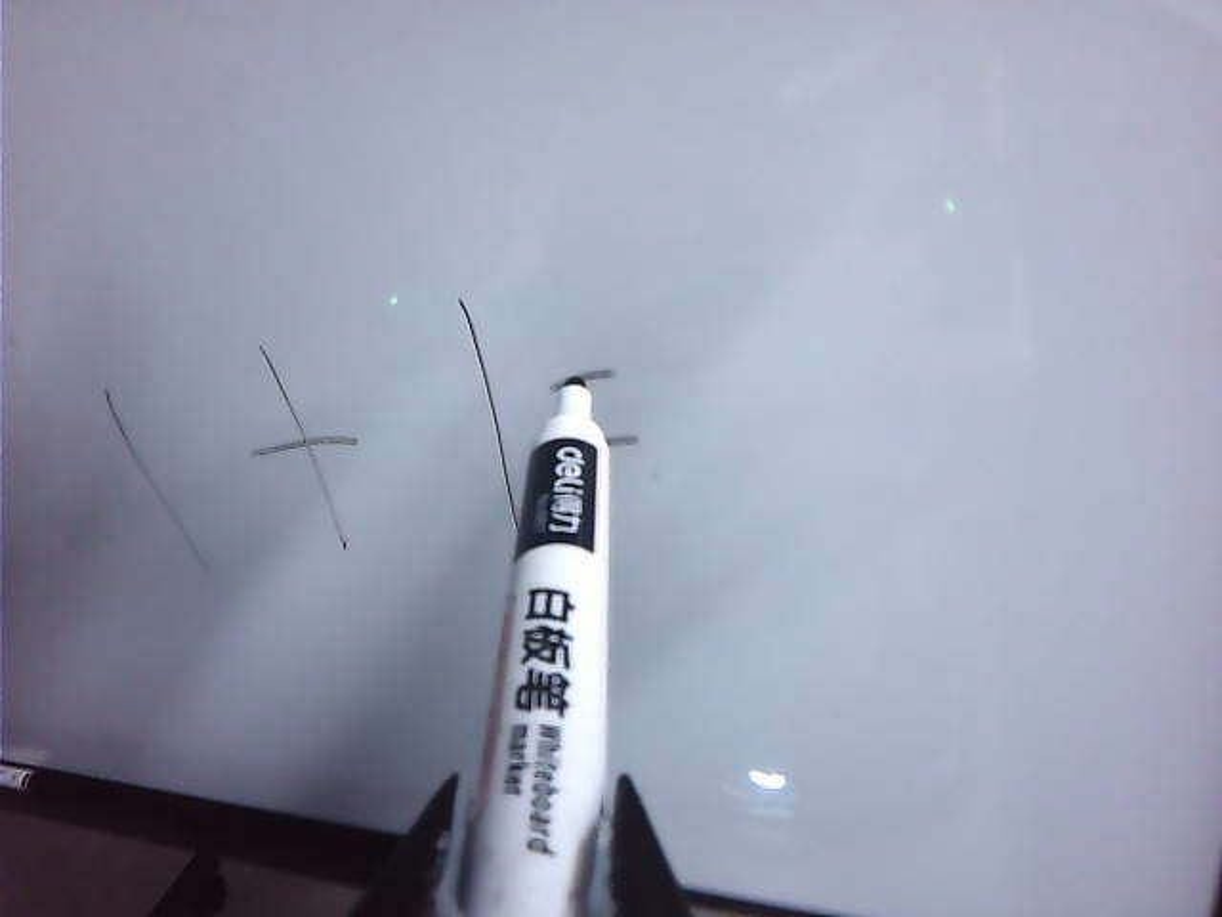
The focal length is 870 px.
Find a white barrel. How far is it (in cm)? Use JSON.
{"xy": [527, 851], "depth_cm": 8.3}
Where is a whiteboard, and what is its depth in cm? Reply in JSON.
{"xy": [881, 253], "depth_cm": 26.2}
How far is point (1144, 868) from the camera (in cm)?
37.6
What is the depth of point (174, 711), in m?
0.562
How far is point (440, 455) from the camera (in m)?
0.363
